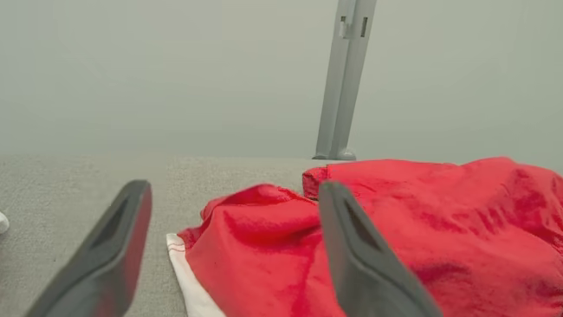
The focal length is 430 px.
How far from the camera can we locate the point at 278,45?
2.537 feet

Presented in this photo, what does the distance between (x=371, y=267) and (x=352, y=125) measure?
0.810 metres

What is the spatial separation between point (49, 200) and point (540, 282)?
15.42 inches

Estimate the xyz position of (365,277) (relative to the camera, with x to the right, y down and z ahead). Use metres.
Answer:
(0.016, 0.022, 0.080)

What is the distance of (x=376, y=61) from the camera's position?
0.831m

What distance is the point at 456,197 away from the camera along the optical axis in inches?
12.43

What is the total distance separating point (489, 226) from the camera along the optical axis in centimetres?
31.0

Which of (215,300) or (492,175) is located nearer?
(215,300)

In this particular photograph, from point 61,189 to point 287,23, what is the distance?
1.669ft

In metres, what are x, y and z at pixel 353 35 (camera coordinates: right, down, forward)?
(0.130, -0.225, 0.801)

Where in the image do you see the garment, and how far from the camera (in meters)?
(446,245), 0.271 meters

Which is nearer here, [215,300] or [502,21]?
[215,300]

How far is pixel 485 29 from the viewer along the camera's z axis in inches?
32.93

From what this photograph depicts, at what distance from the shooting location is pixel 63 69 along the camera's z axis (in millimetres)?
719

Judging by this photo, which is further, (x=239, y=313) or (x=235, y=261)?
(x=235, y=261)

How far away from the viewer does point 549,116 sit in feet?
3.058

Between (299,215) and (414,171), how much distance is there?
14.7 centimetres

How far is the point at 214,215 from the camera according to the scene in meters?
0.298
